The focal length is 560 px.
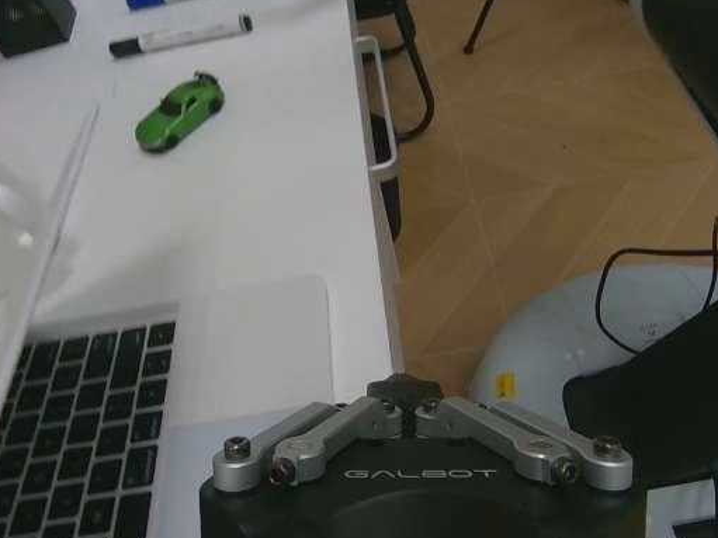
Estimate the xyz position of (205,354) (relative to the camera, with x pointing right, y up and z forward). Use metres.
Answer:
(-0.088, -0.049, 0.321)

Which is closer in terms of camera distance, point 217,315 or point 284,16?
point 217,315

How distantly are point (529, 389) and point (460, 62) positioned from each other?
1.05 m

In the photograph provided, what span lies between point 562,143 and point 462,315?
1.668 ft

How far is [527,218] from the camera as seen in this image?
3.771 feet

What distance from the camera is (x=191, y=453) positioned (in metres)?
0.28

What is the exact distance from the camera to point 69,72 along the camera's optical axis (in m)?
0.57

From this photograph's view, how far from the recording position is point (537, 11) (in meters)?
1.58

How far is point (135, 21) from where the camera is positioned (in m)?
0.61

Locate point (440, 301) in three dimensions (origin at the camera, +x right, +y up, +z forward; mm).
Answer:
(159, -63, 1073)

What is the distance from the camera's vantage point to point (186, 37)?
54.2cm

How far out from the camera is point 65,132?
50.2cm

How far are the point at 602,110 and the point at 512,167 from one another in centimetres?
28.5

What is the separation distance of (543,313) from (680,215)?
0.50 meters

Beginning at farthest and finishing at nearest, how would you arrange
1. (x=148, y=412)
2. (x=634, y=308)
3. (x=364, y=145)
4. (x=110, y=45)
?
(x=634, y=308)
(x=110, y=45)
(x=364, y=145)
(x=148, y=412)

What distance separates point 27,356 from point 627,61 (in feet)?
4.91

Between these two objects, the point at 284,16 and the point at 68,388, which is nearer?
the point at 68,388

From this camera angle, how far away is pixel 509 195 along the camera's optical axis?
1194 mm

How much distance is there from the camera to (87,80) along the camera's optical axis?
1.805 feet

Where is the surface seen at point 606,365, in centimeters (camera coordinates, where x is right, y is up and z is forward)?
(33.4, -13.1, 73.6)

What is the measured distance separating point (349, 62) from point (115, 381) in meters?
0.32

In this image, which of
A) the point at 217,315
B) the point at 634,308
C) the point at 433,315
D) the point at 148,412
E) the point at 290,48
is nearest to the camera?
the point at 148,412

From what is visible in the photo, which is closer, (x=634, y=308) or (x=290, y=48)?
(x=290, y=48)
